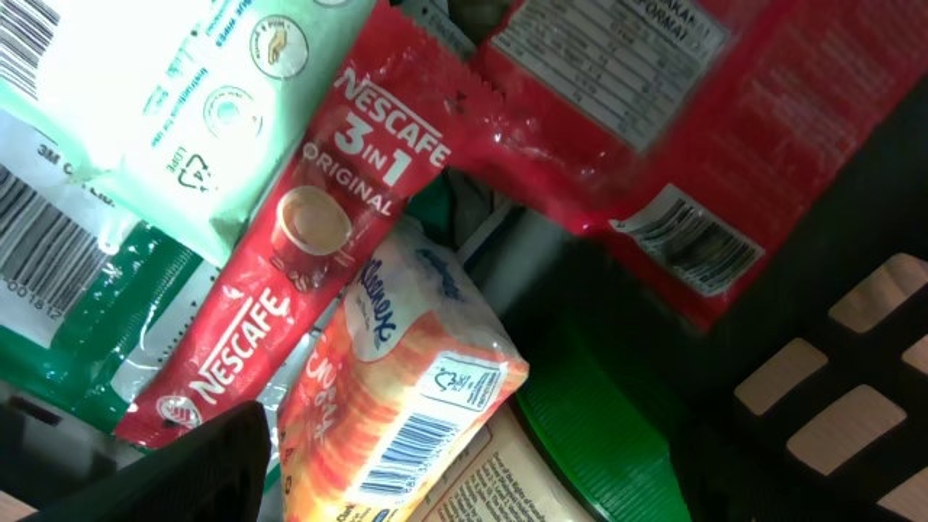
<question>Which direction, left or right in the image, do you nudge the red pouch near (408, 102) to move it farther from the barcode near (26, 42)?</question>
<answer>right</answer>
<question>Which way should the gripper drift, left or right, to steer clear of the barcode near (26, 42)?</question>
<answer>right</answer>
